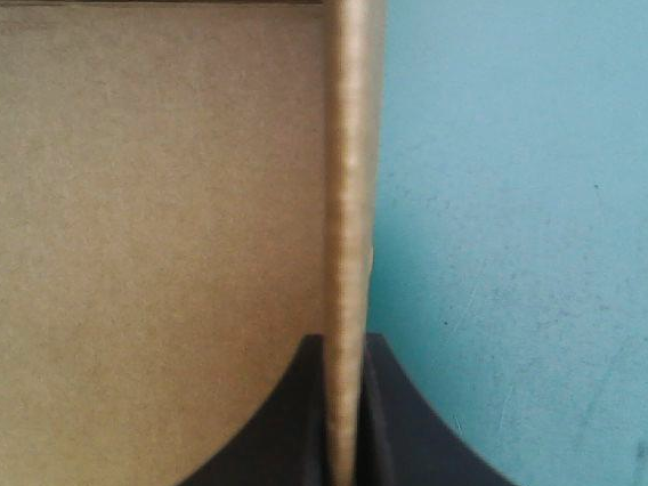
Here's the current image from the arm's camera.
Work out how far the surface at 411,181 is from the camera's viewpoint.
Estimated at 0.349 metres.
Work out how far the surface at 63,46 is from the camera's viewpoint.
Estimated at 0.176 metres.
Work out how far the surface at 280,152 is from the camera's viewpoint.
Estimated at 0.172 metres.
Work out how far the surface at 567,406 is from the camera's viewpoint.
Estimated at 0.312 metres.
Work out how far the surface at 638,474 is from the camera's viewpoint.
Estimated at 0.300 metres.
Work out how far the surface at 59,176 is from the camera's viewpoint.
Estimated at 0.182 metres.
